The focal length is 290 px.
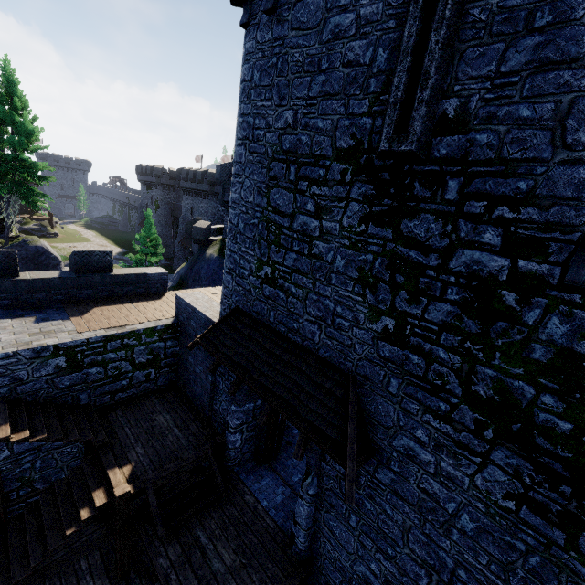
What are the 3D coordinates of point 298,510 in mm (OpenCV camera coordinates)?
(151, 5532, 7422)

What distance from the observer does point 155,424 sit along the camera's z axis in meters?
10.1

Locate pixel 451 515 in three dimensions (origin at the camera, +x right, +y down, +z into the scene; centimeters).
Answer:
(270, 381, 499)

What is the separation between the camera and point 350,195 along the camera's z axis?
5.73 m

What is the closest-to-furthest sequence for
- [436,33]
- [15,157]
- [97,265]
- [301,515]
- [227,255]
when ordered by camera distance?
1. [436,33]
2. [301,515]
3. [227,255]
4. [97,265]
5. [15,157]

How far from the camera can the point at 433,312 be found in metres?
4.85

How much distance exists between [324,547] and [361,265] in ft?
23.1

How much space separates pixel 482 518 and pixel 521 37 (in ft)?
22.8

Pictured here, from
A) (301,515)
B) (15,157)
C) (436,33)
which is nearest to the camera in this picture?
(436,33)

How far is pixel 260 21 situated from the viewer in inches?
274

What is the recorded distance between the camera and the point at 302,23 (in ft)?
20.1

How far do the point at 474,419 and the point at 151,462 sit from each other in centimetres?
875

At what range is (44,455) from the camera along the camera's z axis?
31.3 feet

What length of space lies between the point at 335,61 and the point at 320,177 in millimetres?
2120

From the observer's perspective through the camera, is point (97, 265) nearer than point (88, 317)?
No

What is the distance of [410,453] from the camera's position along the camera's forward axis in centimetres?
539

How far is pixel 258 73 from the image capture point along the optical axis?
7.20 metres

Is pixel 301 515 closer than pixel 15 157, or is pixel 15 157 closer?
pixel 301 515

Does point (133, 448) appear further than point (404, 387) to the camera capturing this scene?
Yes

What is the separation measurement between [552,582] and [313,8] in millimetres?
10468

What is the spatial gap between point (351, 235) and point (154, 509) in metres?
8.61

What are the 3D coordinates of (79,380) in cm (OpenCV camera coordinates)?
(-696, 289, 959)

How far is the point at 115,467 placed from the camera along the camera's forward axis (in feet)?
27.3
